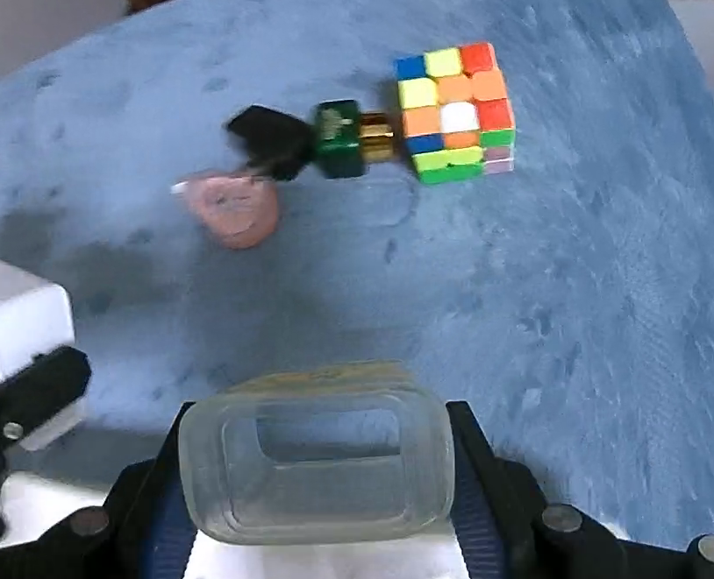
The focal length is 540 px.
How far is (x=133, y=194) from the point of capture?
361 mm

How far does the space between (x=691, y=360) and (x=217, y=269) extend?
276 mm

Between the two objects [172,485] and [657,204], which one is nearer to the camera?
[172,485]

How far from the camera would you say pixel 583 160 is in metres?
0.28

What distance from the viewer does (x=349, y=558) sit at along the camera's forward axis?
0.26 meters

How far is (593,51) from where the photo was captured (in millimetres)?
297

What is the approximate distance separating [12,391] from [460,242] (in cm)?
22.9

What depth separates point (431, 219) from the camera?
0.977 ft

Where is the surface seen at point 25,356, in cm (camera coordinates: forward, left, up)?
(14.0, 9.9, -2.1)

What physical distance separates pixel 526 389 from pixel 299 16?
30.3 cm

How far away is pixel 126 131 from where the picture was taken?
0.38 meters

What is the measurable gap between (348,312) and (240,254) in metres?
0.08

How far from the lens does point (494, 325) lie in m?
0.27

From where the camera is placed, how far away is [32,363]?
140 mm

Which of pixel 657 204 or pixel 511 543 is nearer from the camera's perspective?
pixel 511 543

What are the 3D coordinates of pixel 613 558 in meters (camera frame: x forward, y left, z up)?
(0.067, -0.038, -0.040)

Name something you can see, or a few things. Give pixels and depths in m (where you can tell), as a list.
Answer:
- adapter (0,323): 0.131 m
- gold cap (376,137): 0.293 m
- colourful puzzle cube (456,113): 0.253 m
- clear plastic box (316,459)
- black plug (267,135): 0.318 m

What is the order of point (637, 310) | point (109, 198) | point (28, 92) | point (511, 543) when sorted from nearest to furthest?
point (511, 543) → point (637, 310) → point (109, 198) → point (28, 92)
